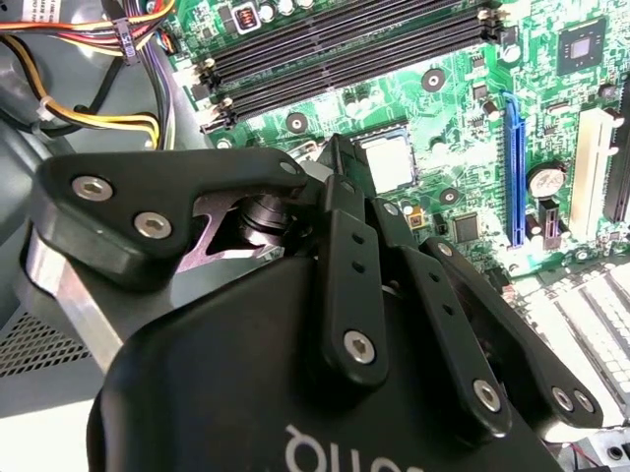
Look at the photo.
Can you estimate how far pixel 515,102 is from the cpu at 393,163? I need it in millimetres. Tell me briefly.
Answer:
Around 68 millimetres, point to point.
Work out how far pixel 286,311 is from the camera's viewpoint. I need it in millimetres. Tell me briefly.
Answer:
Close to 78 millimetres.
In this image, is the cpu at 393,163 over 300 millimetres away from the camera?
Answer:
No.
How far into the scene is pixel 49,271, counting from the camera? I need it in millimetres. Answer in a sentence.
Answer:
Pixel 49,271 sits about 76 millimetres away.
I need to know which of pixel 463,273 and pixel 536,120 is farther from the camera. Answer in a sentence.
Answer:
My answer is pixel 536,120.
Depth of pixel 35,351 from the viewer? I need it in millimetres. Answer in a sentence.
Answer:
It's roughly 155 millimetres from the lens.
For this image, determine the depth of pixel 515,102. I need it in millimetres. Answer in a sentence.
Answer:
I'd say 195 millimetres.
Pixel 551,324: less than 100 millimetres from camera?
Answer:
No.
